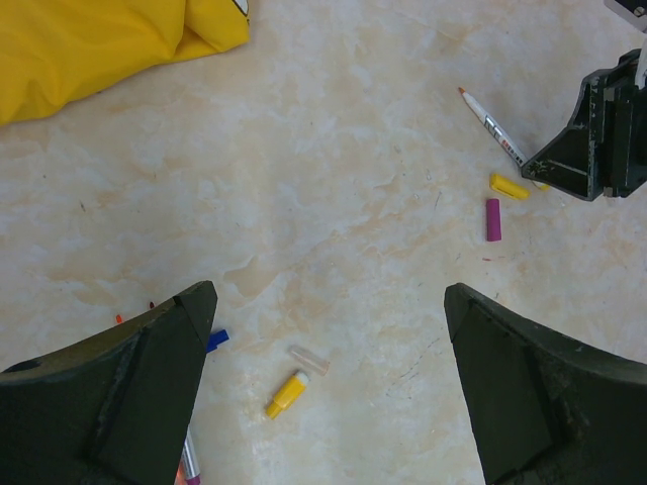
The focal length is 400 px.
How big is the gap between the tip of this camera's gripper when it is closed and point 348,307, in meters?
0.188

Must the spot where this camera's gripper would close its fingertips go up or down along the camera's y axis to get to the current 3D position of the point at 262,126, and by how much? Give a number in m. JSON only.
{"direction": "up", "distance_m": 0.118}

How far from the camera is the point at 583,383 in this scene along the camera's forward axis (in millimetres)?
67

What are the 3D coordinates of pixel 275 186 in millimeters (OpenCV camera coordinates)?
(-45, -47, 331)

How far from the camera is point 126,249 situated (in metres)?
0.294

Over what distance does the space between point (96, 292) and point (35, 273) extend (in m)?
0.042

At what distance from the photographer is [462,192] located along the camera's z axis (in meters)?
0.377

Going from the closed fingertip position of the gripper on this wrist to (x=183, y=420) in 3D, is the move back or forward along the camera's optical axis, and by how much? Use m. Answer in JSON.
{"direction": "back", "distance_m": 0.031}

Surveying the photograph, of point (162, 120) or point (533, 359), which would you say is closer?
point (533, 359)

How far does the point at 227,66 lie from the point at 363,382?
290mm

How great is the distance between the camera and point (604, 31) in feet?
1.503

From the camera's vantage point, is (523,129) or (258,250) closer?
(258,250)

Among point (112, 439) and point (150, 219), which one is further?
point (150, 219)

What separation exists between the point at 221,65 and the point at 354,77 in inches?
4.67

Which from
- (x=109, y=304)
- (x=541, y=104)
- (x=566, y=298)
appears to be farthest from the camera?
(x=541, y=104)

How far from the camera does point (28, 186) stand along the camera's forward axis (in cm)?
28.3

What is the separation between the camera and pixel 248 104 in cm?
33.4

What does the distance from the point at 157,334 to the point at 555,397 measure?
0.091m

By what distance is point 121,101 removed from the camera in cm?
30.8

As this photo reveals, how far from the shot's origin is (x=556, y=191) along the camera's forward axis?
16.04 inches

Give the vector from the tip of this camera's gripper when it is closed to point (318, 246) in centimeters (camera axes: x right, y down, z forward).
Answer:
(-0.9, -1.7, 18.4)

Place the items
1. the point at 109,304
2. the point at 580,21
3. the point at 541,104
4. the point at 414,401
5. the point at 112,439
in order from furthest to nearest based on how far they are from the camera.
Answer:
the point at 580,21 → the point at 541,104 → the point at 414,401 → the point at 109,304 → the point at 112,439

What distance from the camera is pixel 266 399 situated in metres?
0.306

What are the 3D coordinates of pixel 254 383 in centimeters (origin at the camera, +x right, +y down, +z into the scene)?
(-5.8, 10.9, 30.5)

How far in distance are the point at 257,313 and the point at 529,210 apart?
285 mm

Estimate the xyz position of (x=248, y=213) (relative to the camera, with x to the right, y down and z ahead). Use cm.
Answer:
(-6.6, -2.4, 32.2)

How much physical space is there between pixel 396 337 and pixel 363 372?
0.135 feet
